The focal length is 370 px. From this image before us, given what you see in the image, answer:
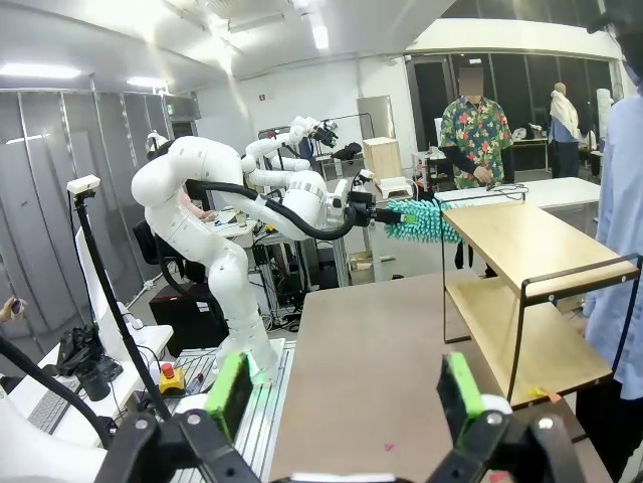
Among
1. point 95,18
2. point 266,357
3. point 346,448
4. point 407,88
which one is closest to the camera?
point 346,448

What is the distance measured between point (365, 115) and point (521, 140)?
2277 millimetres

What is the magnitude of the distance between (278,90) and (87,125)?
262.4 cm

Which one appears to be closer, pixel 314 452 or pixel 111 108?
pixel 314 452

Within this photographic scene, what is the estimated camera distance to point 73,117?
3.09 m

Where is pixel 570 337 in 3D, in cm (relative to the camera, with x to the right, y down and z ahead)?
(43.6, 14.5, 50.0)

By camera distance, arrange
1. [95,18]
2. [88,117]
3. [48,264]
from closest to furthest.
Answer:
[95,18], [48,264], [88,117]

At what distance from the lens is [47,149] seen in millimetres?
2720

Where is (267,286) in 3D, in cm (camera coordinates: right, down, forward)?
(-31.5, 24.7, 260.4)

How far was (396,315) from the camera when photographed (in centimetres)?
100.8

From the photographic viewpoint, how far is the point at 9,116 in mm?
2220

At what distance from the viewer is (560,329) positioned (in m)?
0.53

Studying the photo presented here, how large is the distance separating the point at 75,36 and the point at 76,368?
2734mm

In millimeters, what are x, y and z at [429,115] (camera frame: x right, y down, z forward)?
(1622, -1877, 4650)

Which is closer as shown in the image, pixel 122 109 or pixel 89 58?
pixel 89 58

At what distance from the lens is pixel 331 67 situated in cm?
461.5

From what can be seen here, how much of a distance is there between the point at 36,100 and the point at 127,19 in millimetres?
1214

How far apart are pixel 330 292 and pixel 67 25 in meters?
2.81

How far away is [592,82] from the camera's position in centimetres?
391.6

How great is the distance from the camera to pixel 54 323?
258.5 cm

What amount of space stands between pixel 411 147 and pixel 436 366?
461.4 cm

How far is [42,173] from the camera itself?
2648mm

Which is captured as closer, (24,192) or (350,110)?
(24,192)
